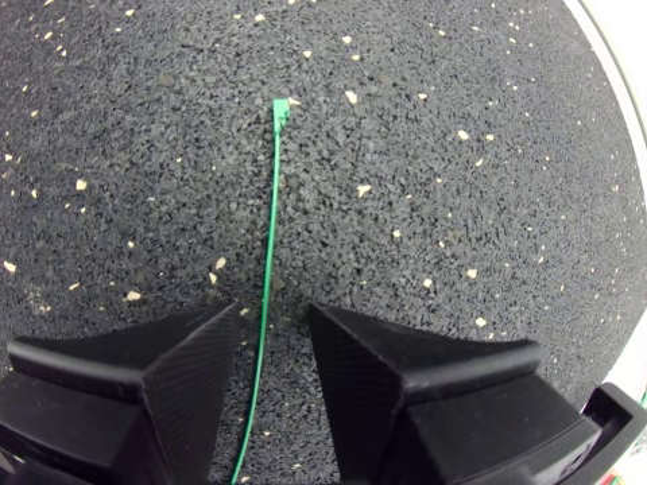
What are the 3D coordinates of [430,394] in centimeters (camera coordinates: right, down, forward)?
(1.8, 2.4, 4.2)

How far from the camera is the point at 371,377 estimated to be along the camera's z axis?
0.186 feet

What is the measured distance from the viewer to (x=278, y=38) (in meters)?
0.116

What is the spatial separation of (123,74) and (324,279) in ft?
0.418

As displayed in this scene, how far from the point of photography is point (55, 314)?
3.72 inches

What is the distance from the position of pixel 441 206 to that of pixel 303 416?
0.109 m

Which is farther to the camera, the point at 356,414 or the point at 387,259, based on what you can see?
the point at 387,259

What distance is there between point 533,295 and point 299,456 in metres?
0.148

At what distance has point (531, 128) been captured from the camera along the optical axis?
147 millimetres

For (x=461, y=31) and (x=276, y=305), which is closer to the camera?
(x=276, y=305)

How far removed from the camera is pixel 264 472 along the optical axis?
0.374 feet

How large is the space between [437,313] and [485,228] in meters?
0.048

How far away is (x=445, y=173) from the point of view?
13.1 centimetres

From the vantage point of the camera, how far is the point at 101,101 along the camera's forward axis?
0.324ft

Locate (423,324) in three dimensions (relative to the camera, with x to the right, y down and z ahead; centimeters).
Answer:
(4.5, 3.6, 12.8)

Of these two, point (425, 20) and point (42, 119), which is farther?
point (425, 20)

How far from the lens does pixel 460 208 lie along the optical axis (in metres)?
0.133

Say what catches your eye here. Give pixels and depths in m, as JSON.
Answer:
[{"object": "black mat", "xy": [131, 162], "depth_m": 0.103}]
